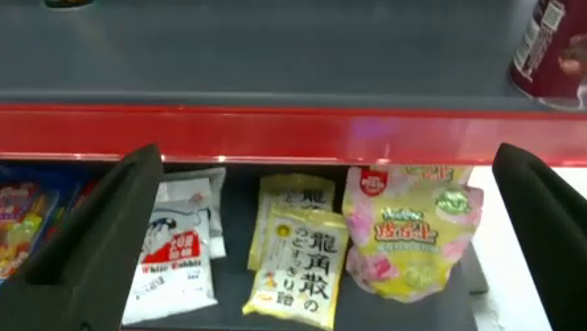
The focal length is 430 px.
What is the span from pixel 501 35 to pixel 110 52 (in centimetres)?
31.6

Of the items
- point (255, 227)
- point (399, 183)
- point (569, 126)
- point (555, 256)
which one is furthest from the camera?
point (255, 227)

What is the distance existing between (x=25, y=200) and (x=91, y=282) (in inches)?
30.29

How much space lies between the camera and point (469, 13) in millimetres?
384

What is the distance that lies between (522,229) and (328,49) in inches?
10.23

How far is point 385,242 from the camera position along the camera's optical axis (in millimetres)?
580

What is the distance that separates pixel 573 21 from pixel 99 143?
31.3 centimetres

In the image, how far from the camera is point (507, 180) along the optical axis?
0.121 m

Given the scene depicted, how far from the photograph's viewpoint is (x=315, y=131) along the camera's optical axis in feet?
0.990

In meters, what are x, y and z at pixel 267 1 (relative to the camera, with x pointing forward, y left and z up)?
(0.410, 0.024, 0.152)

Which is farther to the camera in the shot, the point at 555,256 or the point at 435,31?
the point at 435,31

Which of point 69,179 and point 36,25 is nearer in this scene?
point 36,25

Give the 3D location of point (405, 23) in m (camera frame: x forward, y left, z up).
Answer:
(0.375, -0.095, 0.121)

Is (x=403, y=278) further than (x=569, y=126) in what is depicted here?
Yes

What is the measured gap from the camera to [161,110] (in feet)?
0.982

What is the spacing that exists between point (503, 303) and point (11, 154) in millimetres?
1175

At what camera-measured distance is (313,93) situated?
0.996 feet

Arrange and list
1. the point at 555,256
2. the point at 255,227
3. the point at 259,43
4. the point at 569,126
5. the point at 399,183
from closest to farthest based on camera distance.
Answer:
the point at 555,256 < the point at 569,126 < the point at 259,43 < the point at 399,183 < the point at 255,227

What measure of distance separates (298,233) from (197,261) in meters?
0.159

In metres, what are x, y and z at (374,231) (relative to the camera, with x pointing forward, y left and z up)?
(0.576, -0.107, -0.087)

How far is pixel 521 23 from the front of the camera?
37.0 centimetres

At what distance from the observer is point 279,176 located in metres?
0.778

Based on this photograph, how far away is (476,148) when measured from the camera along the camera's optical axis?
1.006ft
